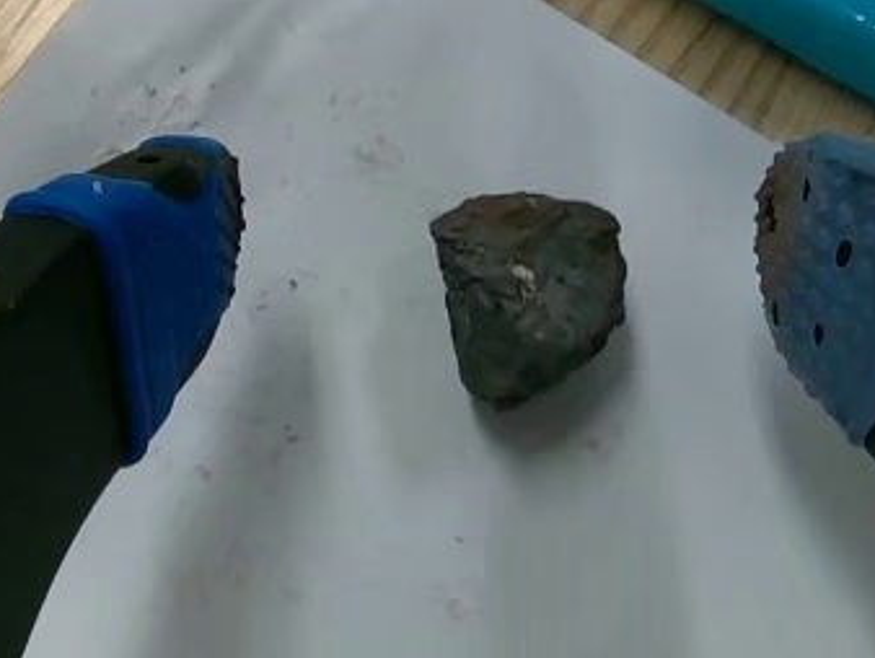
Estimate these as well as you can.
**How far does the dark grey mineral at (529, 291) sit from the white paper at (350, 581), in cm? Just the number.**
4.1

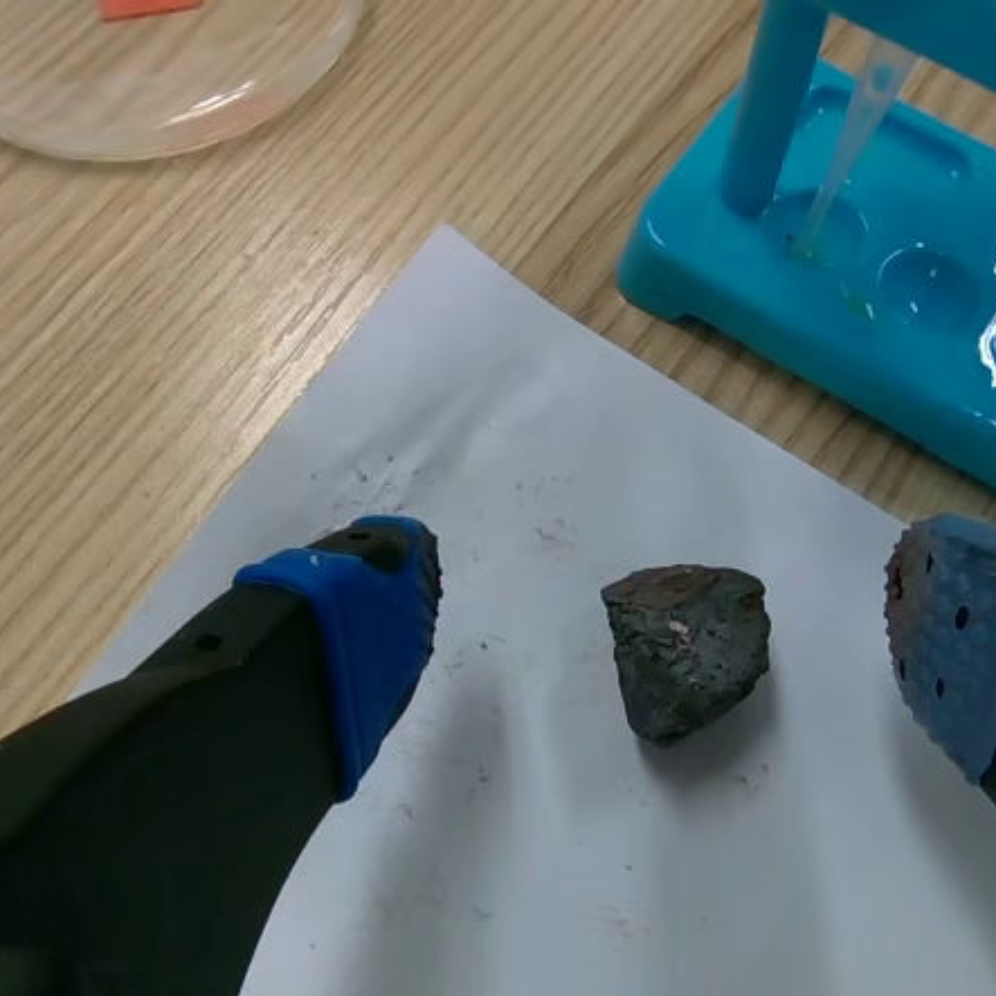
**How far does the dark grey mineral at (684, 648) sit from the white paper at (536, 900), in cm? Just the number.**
4.1

